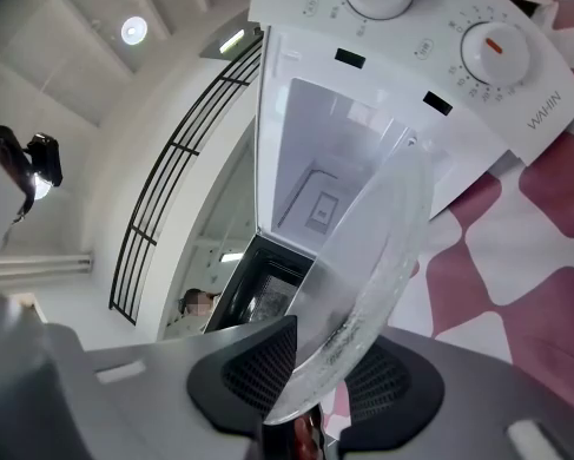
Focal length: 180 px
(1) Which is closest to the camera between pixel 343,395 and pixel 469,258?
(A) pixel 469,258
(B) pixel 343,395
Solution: A
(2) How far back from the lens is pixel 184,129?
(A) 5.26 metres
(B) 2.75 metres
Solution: B
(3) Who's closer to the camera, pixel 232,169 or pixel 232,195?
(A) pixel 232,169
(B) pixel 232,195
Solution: A
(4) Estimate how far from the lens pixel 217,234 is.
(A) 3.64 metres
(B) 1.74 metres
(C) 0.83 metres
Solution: A
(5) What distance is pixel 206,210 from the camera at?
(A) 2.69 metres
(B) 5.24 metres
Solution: A
